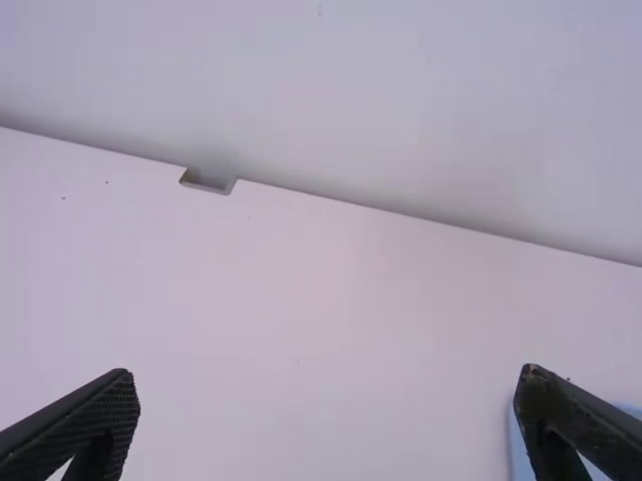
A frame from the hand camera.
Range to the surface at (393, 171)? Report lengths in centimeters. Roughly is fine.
45 centimeters
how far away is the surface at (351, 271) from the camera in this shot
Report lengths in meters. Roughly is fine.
0.41 meters
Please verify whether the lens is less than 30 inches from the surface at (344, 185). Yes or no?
yes
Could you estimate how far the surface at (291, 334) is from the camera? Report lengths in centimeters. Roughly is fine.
36 centimeters
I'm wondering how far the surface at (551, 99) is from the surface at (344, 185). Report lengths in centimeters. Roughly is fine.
23 centimeters
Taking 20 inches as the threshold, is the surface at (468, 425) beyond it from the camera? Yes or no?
no
